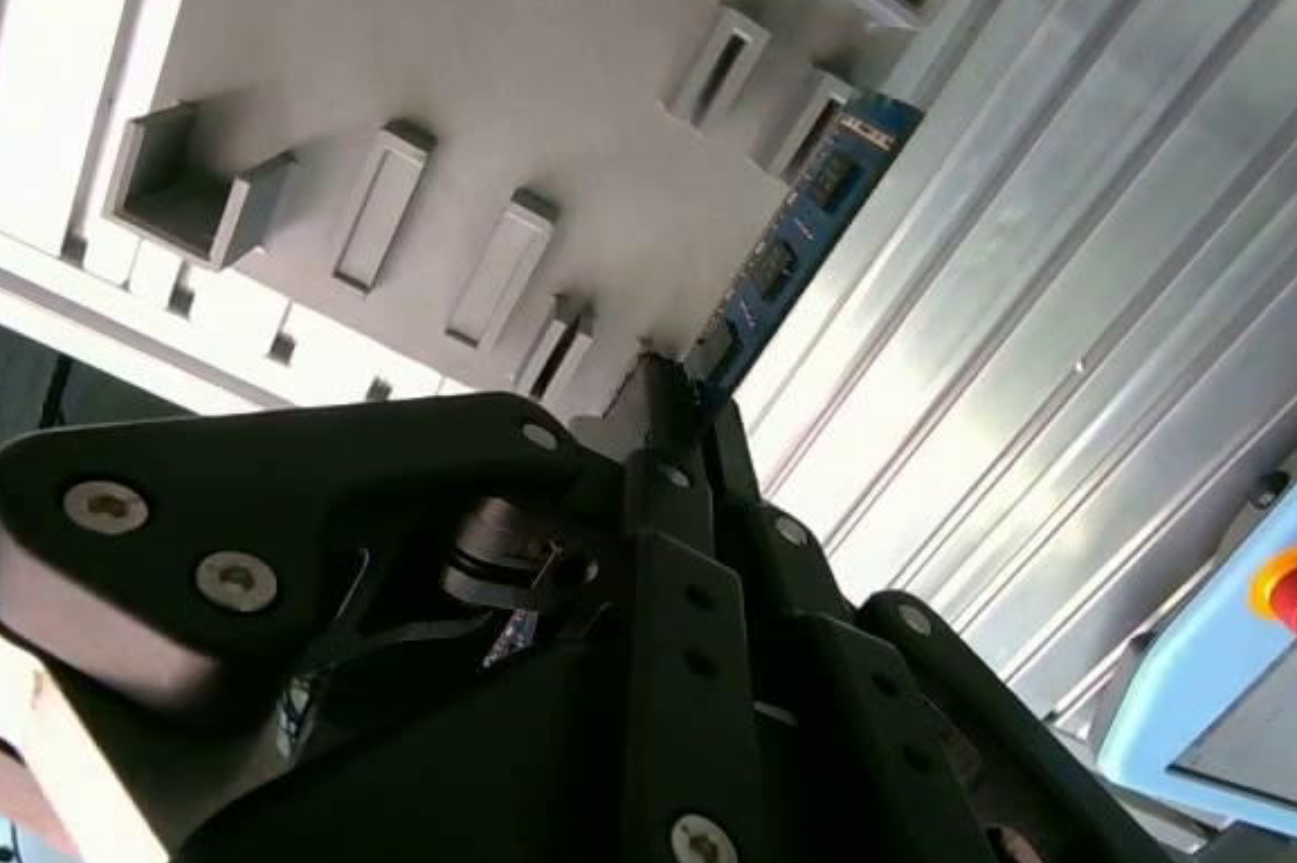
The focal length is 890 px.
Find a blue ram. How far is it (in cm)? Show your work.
Position in the image: (810, 205)
Edges: (699, 380), (891, 100)
Apparent size = sqrt((891 - 699)**2 + (380 - 100)**2) = 340 px
Actual size ~ 5.4 cm
Distance from the camera = focal length * actual size / apparent size = 890 * 5.4 / 340 = 14.1 cm
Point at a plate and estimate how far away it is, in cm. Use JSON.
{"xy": [531, 91], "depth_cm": 29.2}
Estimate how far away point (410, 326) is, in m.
0.33
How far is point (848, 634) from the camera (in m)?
0.10
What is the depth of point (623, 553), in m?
0.10
